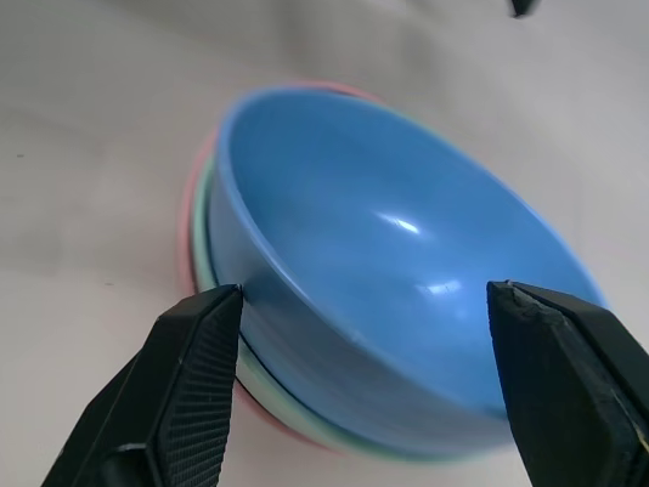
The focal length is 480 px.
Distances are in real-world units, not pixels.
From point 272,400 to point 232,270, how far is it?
0.04 metres

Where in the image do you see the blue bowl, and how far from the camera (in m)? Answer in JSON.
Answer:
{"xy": [401, 261], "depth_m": 0.195}

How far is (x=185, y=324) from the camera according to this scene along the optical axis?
0.08 m

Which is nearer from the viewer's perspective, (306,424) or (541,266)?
(306,424)

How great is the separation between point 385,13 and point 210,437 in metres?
0.28

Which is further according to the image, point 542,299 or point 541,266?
point 541,266

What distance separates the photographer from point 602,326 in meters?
0.07

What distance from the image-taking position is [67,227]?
0.16 meters

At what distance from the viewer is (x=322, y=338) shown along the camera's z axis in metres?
0.10

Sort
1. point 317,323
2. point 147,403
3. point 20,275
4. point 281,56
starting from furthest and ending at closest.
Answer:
point 281,56 → point 20,275 → point 317,323 → point 147,403

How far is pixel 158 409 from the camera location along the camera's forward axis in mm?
61

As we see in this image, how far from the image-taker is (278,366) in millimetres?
112

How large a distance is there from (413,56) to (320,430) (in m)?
0.25

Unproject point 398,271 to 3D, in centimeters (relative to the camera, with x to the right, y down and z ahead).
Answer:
(3.0, 1.1, 19.4)

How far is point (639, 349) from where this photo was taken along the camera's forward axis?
66 mm

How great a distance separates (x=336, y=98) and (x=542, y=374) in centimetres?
12.0

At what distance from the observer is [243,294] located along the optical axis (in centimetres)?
10.7

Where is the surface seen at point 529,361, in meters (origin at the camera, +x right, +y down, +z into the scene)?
(0.034, 0.020, 0.080)
